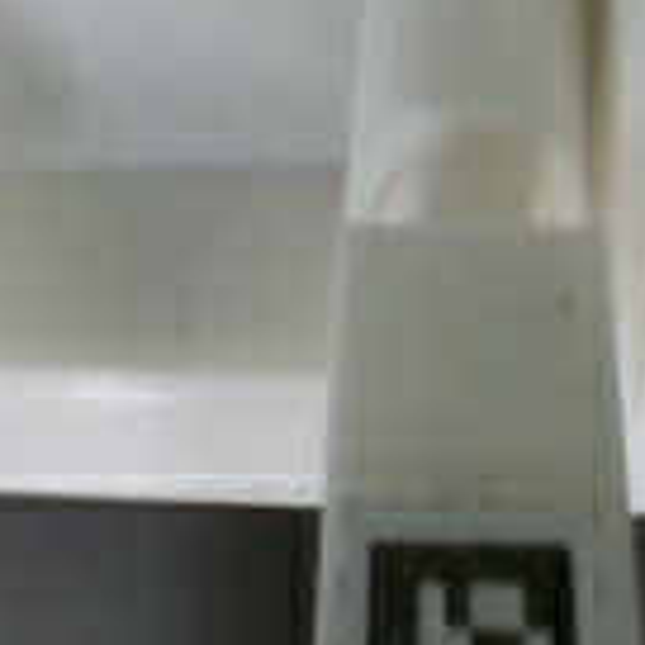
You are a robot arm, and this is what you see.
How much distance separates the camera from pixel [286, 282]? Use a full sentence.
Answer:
The distance between the camera and pixel [286, 282] comes out to 0.134 m.
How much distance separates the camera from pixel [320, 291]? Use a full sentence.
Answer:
The distance between the camera and pixel [320, 291] comes out to 0.132 m.
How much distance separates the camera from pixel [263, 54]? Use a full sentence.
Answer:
The distance between the camera and pixel [263, 54] comes out to 0.130 m.
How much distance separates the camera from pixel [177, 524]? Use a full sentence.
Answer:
The distance between the camera and pixel [177, 524] comes out to 0.223 m.
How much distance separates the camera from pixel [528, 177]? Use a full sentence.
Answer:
The distance between the camera and pixel [528, 177] comes out to 0.093 m.
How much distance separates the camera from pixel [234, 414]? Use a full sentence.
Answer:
The distance between the camera and pixel [234, 414] comes out to 0.136 m.
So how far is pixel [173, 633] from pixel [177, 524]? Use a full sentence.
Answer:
Pixel [173, 633] and pixel [177, 524] sit about 0.051 m from each other.
